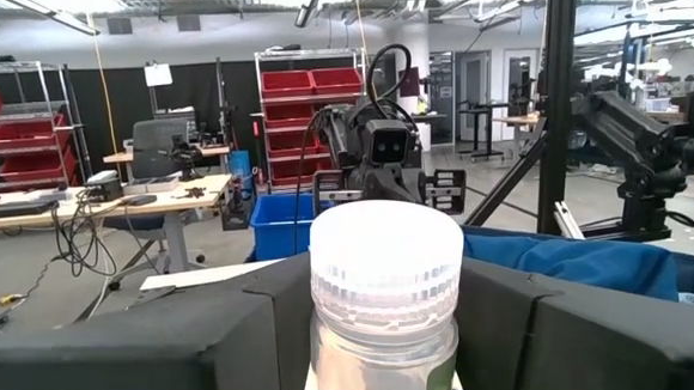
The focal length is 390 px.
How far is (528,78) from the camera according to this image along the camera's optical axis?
5141mm

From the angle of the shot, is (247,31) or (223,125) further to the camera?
(247,31)

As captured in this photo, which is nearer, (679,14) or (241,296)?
(241,296)

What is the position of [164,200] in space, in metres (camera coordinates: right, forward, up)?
(-0.822, 1.727, -0.025)

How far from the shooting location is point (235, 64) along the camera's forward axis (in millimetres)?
4356

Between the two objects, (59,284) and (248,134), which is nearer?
(59,284)

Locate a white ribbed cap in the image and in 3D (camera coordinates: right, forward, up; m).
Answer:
(383, 309), at (0.007, 0.078, -0.023)

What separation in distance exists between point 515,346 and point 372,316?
2.7 cm

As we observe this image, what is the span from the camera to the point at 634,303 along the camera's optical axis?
61mm

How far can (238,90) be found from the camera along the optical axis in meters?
4.359

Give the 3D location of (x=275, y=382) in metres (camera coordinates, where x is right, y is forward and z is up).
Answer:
(-0.012, 0.065, -0.032)

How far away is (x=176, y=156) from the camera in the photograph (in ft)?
7.282

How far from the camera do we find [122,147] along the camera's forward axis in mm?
4200

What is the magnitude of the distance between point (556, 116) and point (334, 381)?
0.721 m

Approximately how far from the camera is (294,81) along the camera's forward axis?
4.084 m

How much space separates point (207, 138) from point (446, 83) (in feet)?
9.907

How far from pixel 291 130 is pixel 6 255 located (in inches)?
106.31

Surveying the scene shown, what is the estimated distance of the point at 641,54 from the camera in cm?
458.1
